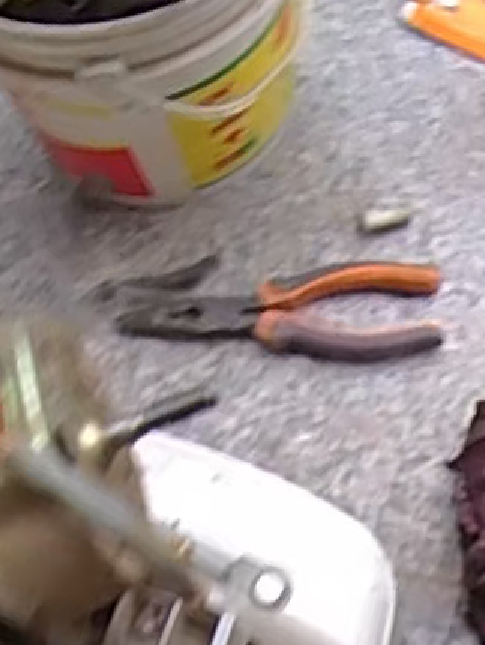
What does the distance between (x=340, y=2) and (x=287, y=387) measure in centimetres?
26.7

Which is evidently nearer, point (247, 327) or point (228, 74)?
point (228, 74)

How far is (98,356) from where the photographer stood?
1.992 ft

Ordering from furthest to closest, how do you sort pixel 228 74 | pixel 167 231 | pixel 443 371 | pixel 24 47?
1. pixel 167 231
2. pixel 443 371
3. pixel 228 74
4. pixel 24 47

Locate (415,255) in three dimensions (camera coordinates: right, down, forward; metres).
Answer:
(0.101, -0.039, 0.609)

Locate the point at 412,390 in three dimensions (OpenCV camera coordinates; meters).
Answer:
(0.093, 0.037, 0.579)

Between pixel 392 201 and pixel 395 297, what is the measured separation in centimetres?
6.1

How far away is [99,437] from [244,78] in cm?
31.1

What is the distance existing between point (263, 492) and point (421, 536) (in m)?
0.088

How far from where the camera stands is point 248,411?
58.8 centimetres

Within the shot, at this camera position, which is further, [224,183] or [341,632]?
[224,183]

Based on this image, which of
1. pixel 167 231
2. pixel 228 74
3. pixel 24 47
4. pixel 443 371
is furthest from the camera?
pixel 167 231

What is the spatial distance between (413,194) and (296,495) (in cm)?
19.9

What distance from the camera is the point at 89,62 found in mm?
478

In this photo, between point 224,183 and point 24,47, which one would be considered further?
point 224,183

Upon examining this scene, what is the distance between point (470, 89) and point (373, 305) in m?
0.159

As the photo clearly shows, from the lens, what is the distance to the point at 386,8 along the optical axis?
0.673 m

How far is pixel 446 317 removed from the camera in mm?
592

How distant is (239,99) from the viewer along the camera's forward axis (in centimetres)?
54.6

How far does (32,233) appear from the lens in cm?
63.9

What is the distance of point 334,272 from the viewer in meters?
0.591

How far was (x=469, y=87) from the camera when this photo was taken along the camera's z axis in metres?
0.646

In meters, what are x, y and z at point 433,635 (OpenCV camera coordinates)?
(0.095, 0.154, 0.534)
